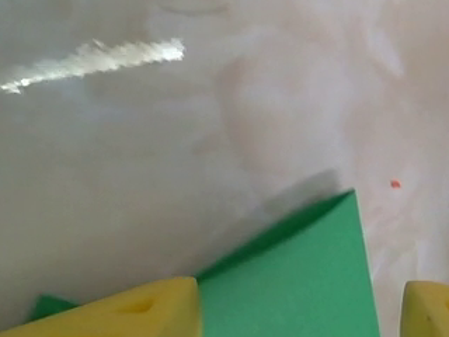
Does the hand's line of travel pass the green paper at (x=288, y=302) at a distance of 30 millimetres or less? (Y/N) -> Y
